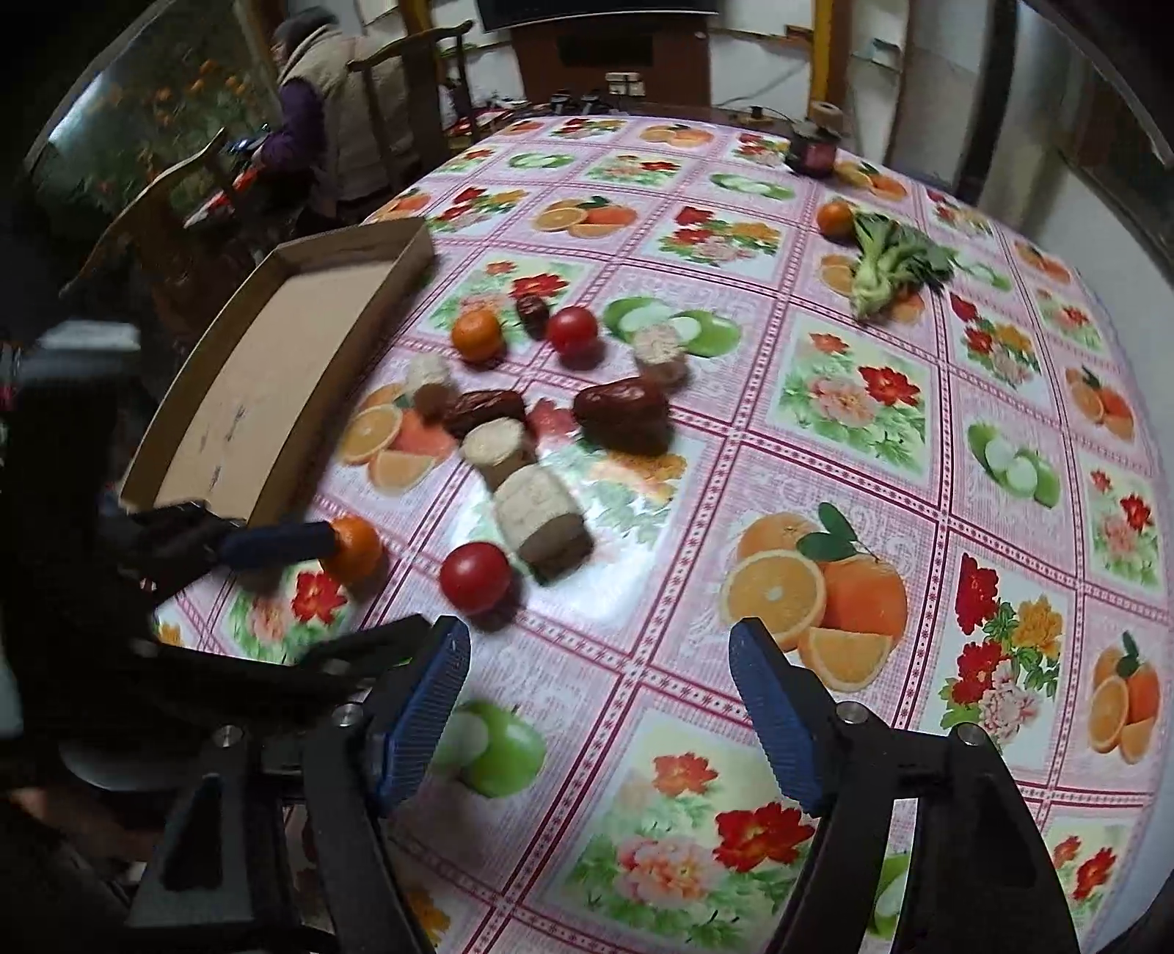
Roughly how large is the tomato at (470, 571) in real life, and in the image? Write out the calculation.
True size ≈ 2.9 cm
Opposite edges: (452, 551), (498, 601)
Size in pixels = sqrt((498 - 452)^2 + (601 - 551)^2) = 68 px
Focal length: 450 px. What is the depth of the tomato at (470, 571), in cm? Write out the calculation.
Depth = focal length * true size / size in pixels = 450 * 2.9 / 68 = 19.2 cm
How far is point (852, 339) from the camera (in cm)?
24.4
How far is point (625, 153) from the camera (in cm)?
40.4
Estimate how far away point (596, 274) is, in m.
0.29
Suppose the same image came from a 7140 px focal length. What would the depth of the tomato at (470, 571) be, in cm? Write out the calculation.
Depth = focal length * true size / size in pixels = 7140 * 2.9 / 68 = 304.5 cm
